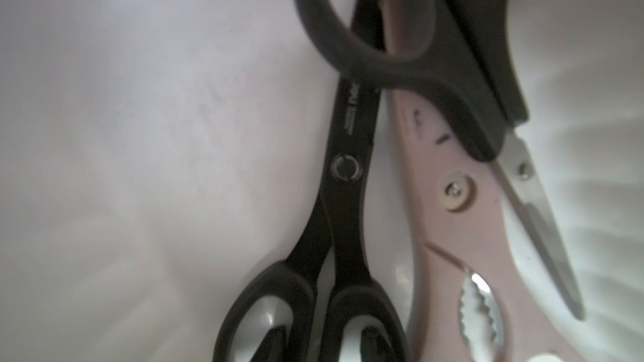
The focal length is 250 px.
I'm the arm. In my wrist camera, how far is the black scissors at x=287, y=280 above or below where I'm pointing? Reply in plain English. In the wrist camera image, the vertical offset of the black scissors at x=287, y=280 from the gripper's pointing line is 3.0 cm up.
If I wanted my jaws lined up with the black scissors at x=287, y=280, how far would I slide sideways? Reply in plain English. Compared with the fingertips, the black scissors at x=287, y=280 sits off to the side by 1.1 cm to the left.
